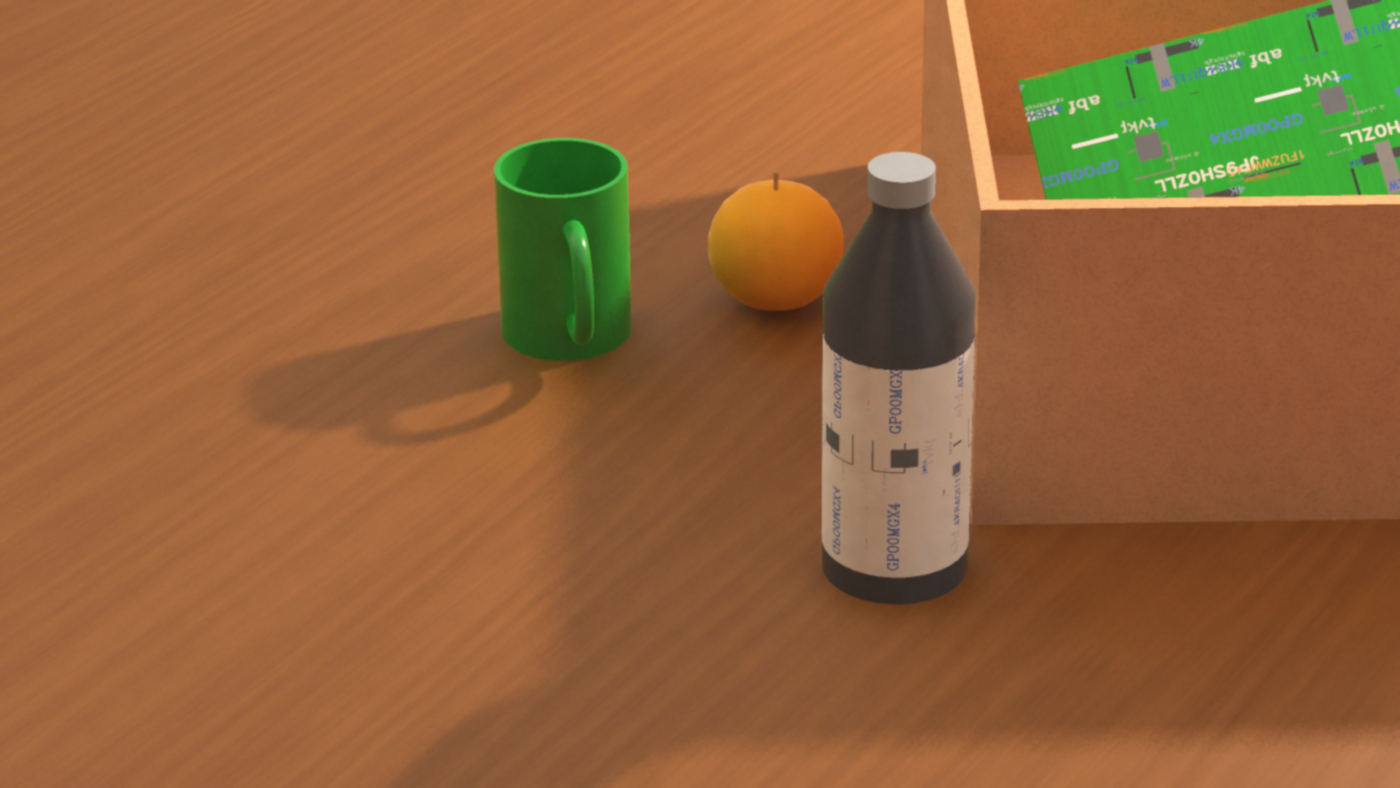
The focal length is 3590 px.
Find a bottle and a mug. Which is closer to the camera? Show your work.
Bottle: at (897, 398), depth ~ 160.8 cm
Mug: at (563, 248), depth ~ 183.2 cm
Comparison: 160.8 < 183.2
Closer: bottle
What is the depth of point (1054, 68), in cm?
203.2
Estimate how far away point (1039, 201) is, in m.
1.644
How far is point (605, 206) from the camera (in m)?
1.830
